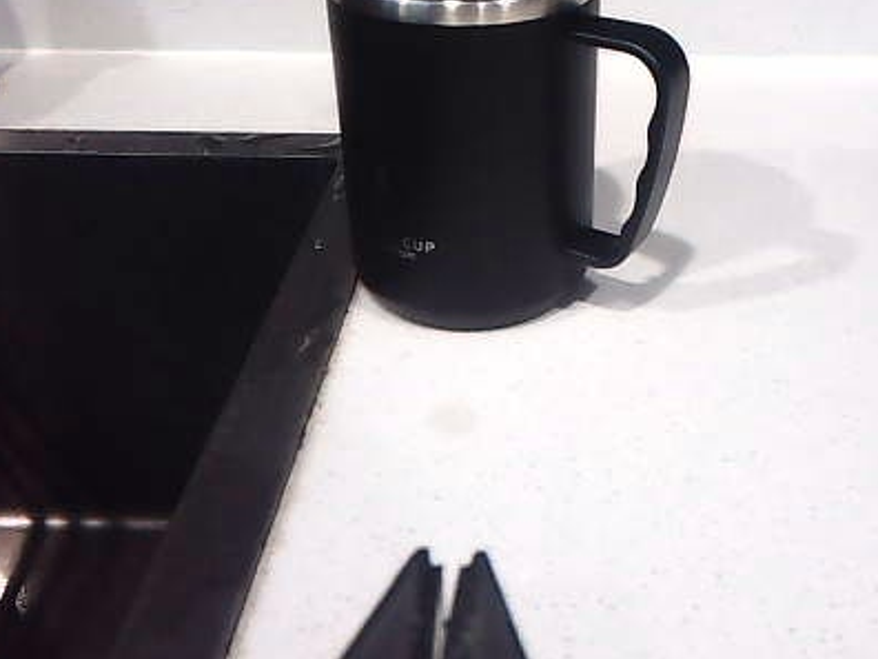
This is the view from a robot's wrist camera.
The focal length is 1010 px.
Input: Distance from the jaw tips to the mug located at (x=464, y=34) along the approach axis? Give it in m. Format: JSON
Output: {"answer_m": 0.195}
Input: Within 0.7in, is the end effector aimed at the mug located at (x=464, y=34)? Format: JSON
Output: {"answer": false}
